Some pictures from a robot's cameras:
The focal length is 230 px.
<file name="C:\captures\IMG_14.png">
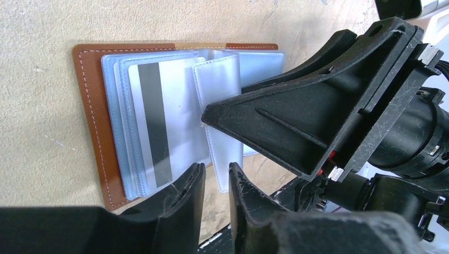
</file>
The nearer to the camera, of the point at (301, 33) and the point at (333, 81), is the point at (333, 81).
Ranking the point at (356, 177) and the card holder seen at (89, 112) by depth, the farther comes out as the point at (356, 177).
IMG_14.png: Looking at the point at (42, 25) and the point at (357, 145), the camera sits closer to the point at (42, 25).
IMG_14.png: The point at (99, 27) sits 11.8 centimeters from the camera.
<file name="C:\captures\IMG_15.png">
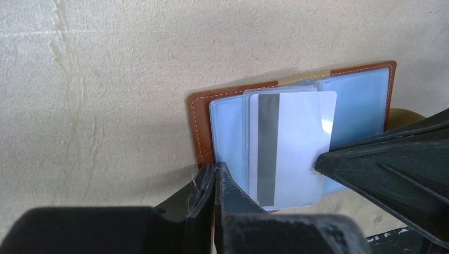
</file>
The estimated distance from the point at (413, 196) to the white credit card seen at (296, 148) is 7.1 centimeters.
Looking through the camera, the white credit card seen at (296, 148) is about 15.1 centimeters away.
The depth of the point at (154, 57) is 12.1 centimeters.
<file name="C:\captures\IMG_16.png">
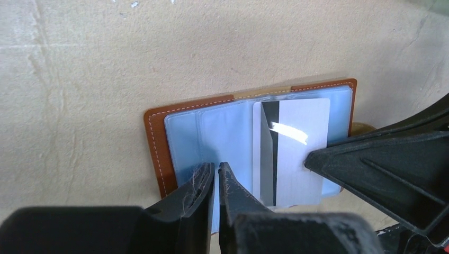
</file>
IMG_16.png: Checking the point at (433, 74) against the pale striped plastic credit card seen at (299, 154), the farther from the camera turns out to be the point at (433, 74).
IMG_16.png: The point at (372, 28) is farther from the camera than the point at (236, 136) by 2.7 centimeters.
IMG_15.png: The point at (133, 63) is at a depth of 11.9 centimeters.
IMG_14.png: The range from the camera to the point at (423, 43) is 11.5 centimeters.
